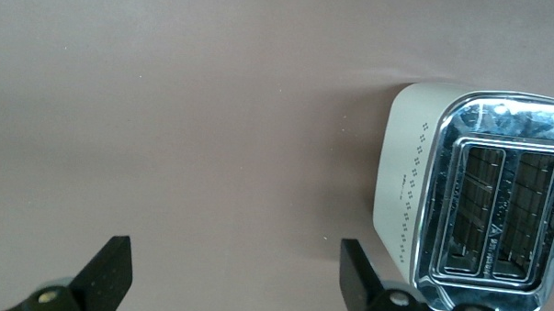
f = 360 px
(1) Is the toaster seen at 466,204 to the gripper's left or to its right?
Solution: Right
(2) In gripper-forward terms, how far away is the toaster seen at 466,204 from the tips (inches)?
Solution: 9.1 inches
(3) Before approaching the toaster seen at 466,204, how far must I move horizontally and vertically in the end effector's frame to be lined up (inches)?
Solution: Right by 9.7 inches / down by 2.7 inches
